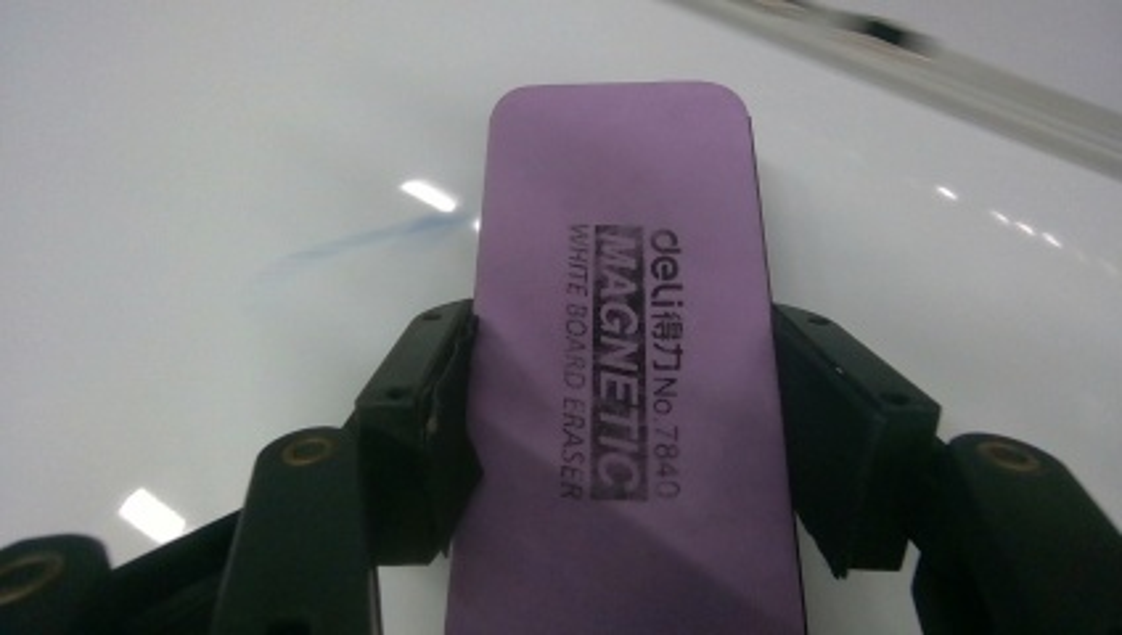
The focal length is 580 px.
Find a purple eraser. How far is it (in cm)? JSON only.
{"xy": [625, 535], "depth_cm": 7.7}
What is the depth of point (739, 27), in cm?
15.3
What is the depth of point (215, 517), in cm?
11.5
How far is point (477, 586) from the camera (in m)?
0.077
